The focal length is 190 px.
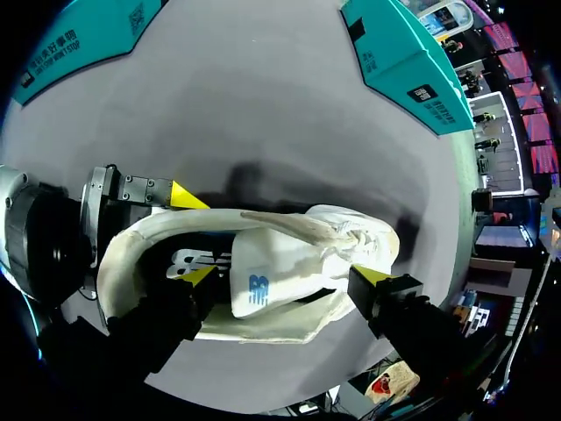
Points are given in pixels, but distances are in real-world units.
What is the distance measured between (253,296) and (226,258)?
44 millimetres

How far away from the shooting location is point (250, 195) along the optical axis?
0.615 feet

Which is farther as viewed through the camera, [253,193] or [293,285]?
[253,193]

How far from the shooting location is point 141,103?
13.9 cm

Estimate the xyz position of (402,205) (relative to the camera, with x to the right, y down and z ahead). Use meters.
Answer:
(0.215, 0.007, 0.289)

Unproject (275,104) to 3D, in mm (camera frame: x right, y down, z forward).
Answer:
(-10, -115, 200)

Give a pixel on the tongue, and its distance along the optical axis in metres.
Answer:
[263, 284], 0.111 metres

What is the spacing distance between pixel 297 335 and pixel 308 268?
0.158 feet

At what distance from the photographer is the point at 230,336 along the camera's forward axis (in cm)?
8.9

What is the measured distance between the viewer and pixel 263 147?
0.19m

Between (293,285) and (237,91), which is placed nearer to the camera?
(293,285)

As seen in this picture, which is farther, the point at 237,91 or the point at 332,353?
the point at 332,353

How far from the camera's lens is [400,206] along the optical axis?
11.25 inches

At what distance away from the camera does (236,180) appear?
7.18 inches

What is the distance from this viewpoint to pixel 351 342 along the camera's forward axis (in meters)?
0.24

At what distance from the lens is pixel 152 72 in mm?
140

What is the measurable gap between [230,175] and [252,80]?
0.403 feet

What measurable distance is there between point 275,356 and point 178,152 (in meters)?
0.28
